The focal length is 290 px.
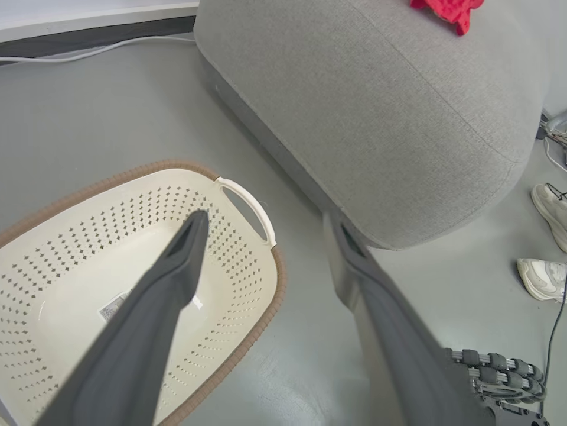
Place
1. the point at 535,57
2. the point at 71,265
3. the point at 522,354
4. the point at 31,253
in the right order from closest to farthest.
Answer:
1. the point at 31,253
2. the point at 71,265
3. the point at 535,57
4. the point at 522,354

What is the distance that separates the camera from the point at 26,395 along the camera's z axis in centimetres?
20.6

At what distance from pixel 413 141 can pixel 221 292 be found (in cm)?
31.1

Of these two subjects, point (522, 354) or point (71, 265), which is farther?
point (522, 354)

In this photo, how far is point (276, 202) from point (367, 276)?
0.439 metres

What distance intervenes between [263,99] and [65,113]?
29.7 centimetres

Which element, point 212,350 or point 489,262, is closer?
point 212,350

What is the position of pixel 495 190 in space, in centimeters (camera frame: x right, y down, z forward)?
(24.2, -2.6, 34.9)

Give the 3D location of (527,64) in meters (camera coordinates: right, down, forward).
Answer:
(0.346, -0.211, 0.422)

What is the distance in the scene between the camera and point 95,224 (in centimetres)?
29.3

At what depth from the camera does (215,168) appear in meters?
0.487

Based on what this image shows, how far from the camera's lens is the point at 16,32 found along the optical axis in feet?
1.171

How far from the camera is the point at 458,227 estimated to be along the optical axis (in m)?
0.394

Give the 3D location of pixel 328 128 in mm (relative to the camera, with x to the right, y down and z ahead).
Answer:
(59, -114, 392)

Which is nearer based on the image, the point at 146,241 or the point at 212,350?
the point at 212,350

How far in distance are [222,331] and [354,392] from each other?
0.234 metres

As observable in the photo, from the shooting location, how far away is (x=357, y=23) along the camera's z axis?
33.1cm

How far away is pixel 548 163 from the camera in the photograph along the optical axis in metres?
1.188

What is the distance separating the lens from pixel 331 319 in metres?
0.472

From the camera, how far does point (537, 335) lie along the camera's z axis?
700 millimetres

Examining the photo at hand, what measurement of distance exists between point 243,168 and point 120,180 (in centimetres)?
26.1

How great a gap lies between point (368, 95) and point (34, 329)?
44.8 cm

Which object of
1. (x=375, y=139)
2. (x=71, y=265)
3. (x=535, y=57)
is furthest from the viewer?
(x=535, y=57)
